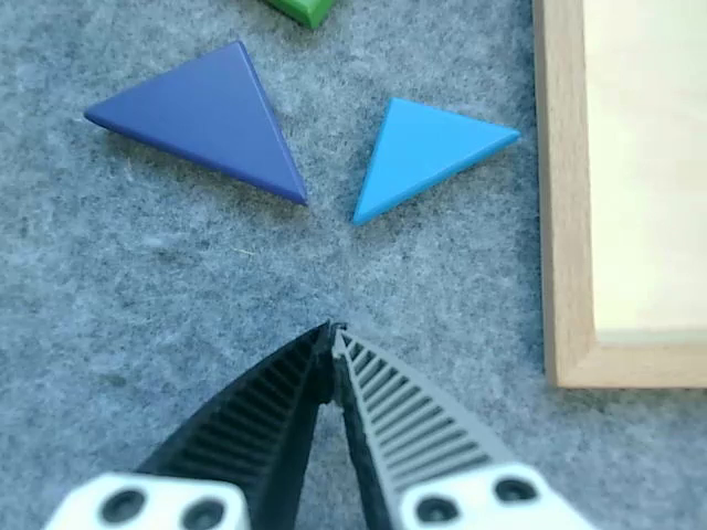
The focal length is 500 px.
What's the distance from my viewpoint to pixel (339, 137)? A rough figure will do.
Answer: 137mm
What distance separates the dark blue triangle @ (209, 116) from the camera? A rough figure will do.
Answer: 130mm
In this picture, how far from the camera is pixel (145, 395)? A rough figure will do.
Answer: 135mm
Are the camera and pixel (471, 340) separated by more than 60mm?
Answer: yes
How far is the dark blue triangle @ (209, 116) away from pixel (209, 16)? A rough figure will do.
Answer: 35mm
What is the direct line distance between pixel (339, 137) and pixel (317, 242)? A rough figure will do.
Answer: 29mm
